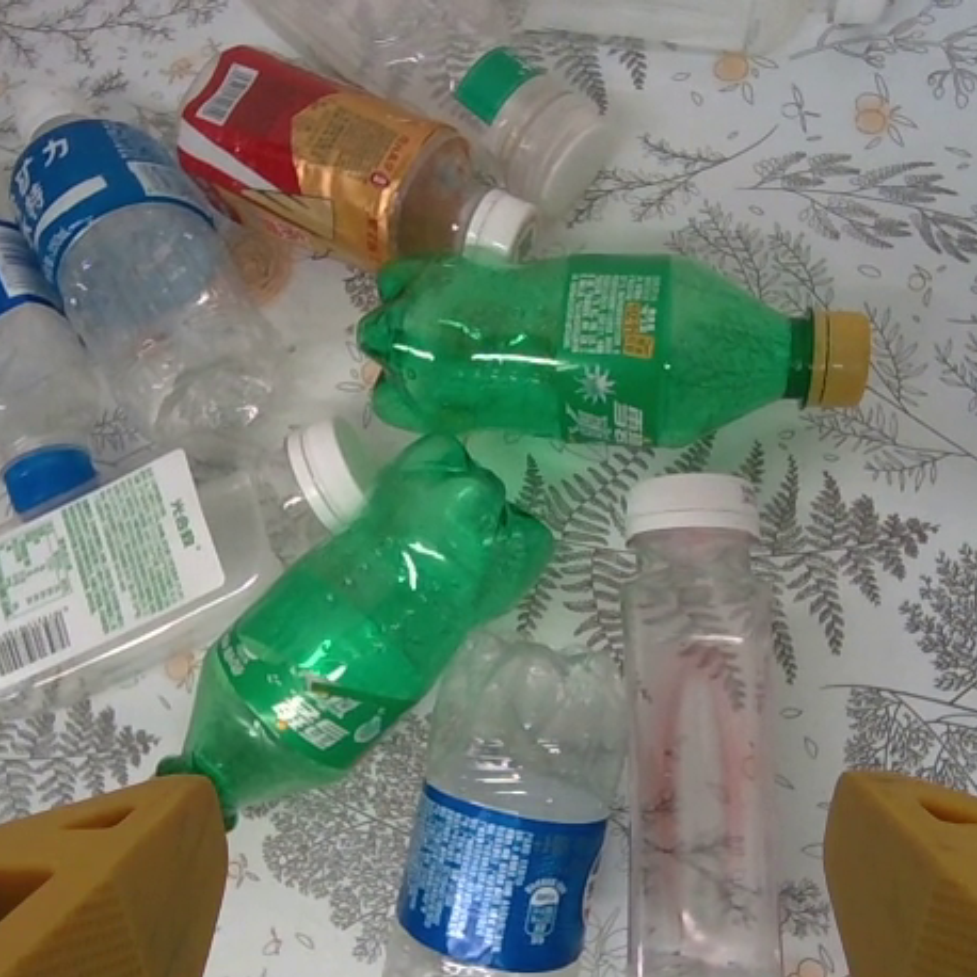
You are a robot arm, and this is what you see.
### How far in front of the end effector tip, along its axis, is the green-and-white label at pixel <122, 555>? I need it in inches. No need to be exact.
7 inches

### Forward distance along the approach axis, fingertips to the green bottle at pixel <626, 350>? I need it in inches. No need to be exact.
7 inches

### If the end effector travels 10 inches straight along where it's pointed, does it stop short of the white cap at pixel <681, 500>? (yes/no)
No

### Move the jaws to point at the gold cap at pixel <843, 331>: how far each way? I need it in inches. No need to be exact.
4 inches to the right and 0 inches up

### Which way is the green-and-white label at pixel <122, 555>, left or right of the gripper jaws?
Left

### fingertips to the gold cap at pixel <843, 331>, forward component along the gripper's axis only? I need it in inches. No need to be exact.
7 inches

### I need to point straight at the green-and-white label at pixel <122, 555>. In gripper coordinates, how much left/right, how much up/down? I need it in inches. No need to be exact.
5 inches to the left and 3 inches down

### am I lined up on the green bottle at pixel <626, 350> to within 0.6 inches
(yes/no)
No

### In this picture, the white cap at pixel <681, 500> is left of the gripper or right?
Right

